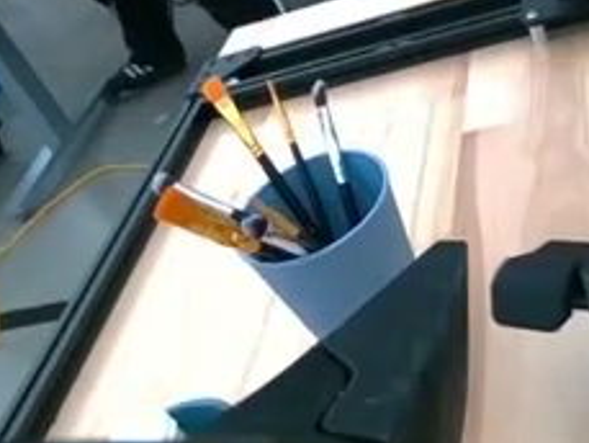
[request] Which is the more faraway one, pixel (518, 1) or pixel (520, 227)?
[reply] pixel (518, 1)
[request] Which is the more faraway one, pixel (96, 55) or pixel (513, 45)?
[reply] pixel (96, 55)
[request] Which is the more faraway one, pixel (186, 348) or pixel (317, 132)?
[reply] pixel (317, 132)
[request] How far does the camera sit from pixel (533, 413), in cm?
[reply] 39.0
[request] how far apart pixel (518, 1) and pixel (513, 45)
In cm, please.
[reply] 5.1
[request] How far from pixel (520, 227) is pixel (96, 55), in cm?
[reply] 326.4
